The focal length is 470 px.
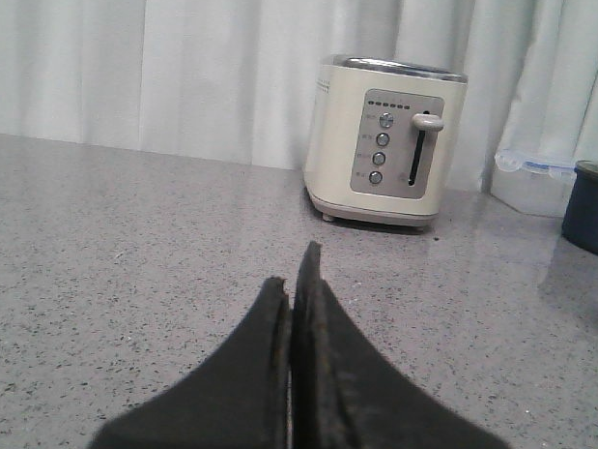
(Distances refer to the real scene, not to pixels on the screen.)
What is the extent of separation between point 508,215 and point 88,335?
571mm

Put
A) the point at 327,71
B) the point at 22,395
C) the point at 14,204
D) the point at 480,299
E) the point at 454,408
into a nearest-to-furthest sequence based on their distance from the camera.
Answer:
the point at 22,395
the point at 454,408
the point at 480,299
the point at 14,204
the point at 327,71

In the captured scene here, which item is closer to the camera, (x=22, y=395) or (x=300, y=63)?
(x=22, y=395)

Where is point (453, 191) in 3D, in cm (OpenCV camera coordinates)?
(24.9, -5.4, 76.8)

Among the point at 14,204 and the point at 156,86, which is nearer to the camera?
the point at 14,204

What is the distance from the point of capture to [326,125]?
51.0 centimetres

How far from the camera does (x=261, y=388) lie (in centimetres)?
6.7

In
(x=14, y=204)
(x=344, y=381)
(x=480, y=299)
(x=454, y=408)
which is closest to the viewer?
(x=344, y=381)

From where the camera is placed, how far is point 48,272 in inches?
13.85

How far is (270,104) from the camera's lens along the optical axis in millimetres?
732

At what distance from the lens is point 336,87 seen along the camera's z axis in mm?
489

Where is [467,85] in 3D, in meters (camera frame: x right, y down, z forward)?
(0.176, -0.145, 0.495)

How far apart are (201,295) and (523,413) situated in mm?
217

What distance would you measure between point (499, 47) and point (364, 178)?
1.213 ft

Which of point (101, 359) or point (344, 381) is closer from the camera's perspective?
point (344, 381)

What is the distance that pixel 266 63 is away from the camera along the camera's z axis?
0.712 m

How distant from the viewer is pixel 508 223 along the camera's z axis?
63.2 centimetres

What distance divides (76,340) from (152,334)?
0.136 feet

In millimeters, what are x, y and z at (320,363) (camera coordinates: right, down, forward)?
(3, 22, 77)

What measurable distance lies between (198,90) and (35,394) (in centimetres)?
56.0

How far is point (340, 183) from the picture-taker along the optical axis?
1.667 feet

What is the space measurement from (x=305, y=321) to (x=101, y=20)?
0.723 m

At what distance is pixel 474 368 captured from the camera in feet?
1.002
